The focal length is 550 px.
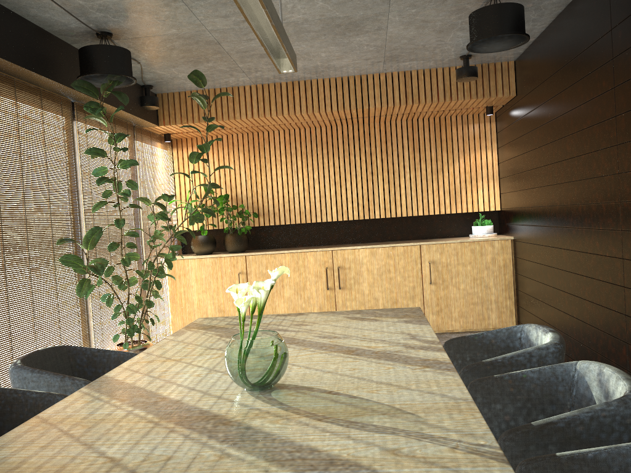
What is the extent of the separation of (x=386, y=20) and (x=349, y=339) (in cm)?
322

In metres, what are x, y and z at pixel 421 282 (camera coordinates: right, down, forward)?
(1.46, 0.63, 7.55)

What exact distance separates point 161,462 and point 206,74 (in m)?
5.50

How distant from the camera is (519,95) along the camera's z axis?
6695 mm

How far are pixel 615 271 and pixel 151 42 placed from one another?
4.62 m

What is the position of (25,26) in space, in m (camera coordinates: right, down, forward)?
(-2.39, -1.73, 4.51)

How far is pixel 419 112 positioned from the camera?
7.63 m

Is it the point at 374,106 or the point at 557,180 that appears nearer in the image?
the point at 557,180

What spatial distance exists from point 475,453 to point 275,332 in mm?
1123

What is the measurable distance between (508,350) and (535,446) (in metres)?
1.52

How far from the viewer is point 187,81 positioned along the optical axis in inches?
267

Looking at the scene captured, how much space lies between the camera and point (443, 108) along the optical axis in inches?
289

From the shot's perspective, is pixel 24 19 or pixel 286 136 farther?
pixel 286 136

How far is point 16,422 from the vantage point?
9.51ft

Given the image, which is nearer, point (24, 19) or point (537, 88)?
point (24, 19)

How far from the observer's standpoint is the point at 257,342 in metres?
2.39

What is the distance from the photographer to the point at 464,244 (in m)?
7.48

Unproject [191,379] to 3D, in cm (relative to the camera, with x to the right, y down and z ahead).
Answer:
(-61, 71, 271)

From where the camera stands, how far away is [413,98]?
274 inches

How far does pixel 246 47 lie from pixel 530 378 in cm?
433

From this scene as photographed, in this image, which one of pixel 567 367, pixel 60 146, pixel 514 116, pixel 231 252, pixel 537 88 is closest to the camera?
pixel 567 367

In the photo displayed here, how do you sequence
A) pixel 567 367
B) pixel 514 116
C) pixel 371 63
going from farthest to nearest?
1. pixel 514 116
2. pixel 371 63
3. pixel 567 367

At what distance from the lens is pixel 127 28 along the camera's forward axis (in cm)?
488
